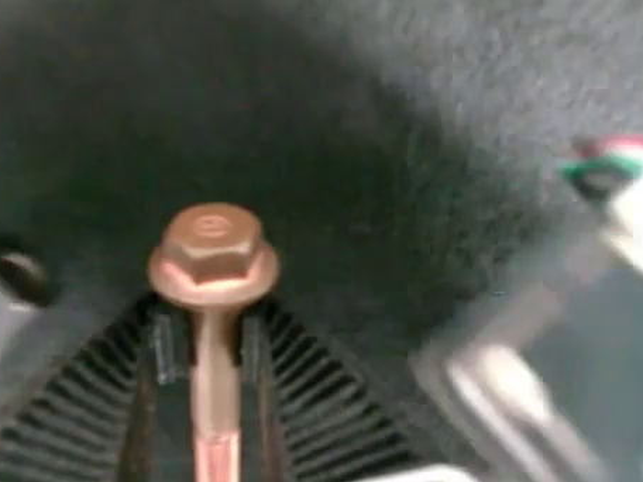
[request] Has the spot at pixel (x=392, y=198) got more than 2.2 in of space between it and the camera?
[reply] Yes
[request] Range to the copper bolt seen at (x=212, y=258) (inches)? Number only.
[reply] 4.3
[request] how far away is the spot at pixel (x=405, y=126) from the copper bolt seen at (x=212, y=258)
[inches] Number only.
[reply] 2.0
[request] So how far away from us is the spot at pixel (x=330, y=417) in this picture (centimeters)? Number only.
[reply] 9.3
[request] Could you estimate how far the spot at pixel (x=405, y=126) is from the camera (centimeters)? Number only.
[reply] 13.2
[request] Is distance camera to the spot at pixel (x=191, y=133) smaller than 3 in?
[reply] No
